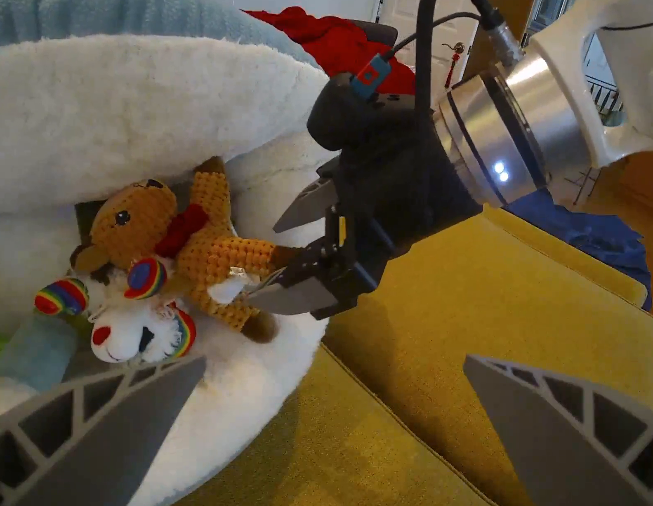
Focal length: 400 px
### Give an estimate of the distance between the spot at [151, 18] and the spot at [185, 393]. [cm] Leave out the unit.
23.0

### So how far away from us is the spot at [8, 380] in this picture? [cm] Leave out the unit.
21.4

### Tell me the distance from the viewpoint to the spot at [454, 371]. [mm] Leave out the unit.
489

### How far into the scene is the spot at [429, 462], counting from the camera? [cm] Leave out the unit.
39.4

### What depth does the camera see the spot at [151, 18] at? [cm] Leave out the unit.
22.8

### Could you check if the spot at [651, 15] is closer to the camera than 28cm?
Yes

